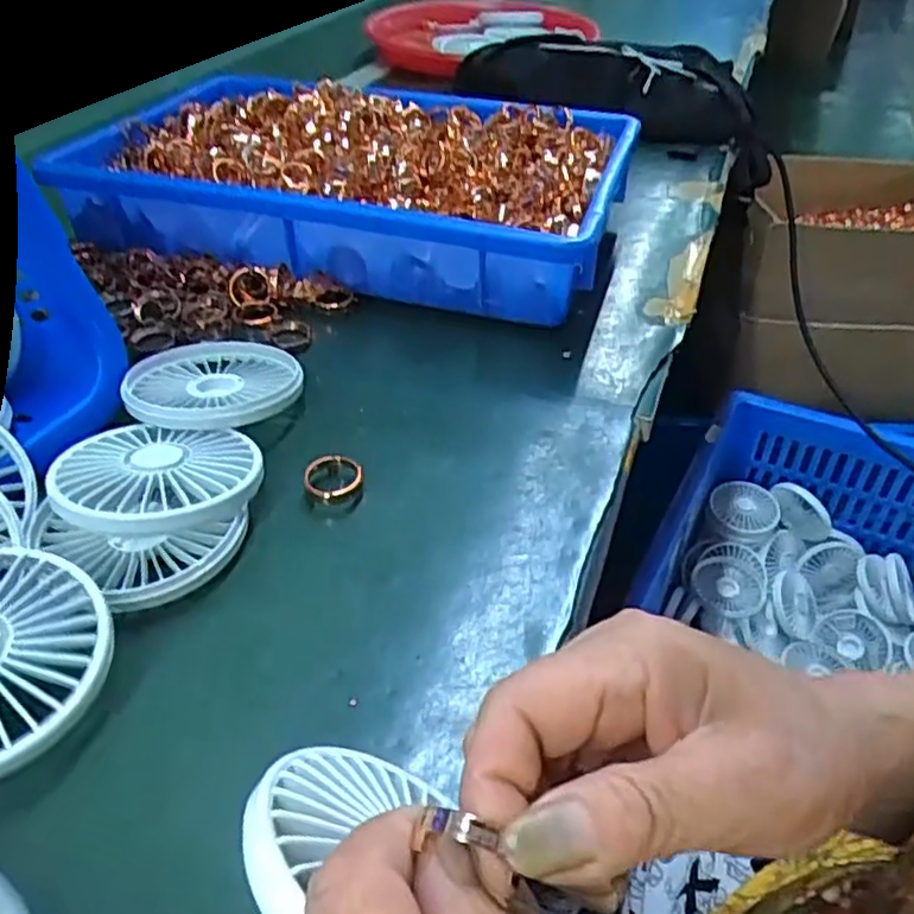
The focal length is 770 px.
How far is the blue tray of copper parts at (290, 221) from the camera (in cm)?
52.7
